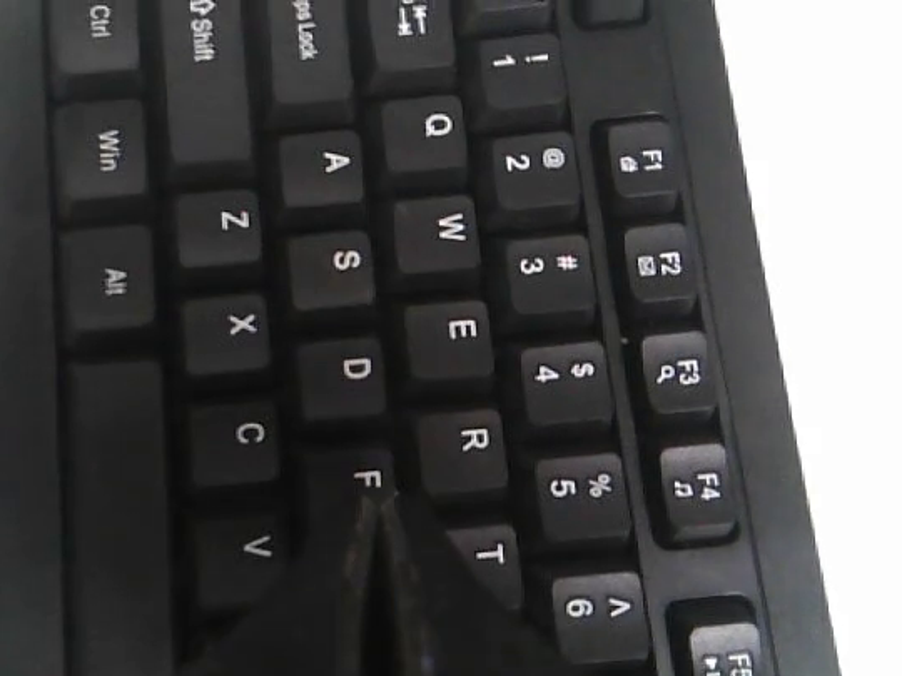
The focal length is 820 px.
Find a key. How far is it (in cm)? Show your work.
Location: (102, 159)
Endpoints: (97, 104), (104, 216)
Apparent size = sqrt((104 - 97)^2 + (216 - 104)^2) = 112 px
Real size: about 2.0 cm
Distance = focal length * real size / apparent size = 820 * 2.0 / 112 = 14.6 cm
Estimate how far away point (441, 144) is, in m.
0.14
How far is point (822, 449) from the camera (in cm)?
15.6
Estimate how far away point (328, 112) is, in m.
0.15
